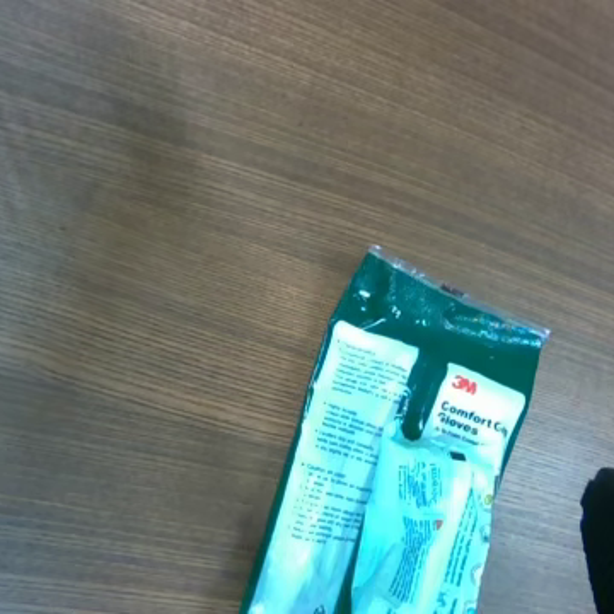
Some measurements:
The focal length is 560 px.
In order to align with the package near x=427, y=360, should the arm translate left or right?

To grasp the package near x=427, y=360, the jaws have to slide right.

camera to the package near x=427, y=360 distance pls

The package near x=427, y=360 appears at a camera distance of 12.4 inches.

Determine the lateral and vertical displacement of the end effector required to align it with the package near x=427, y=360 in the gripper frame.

To center the package near x=427, y=360 on the tool axis, the gripper moves 2.9 inches to the right and 3.7 inches down.

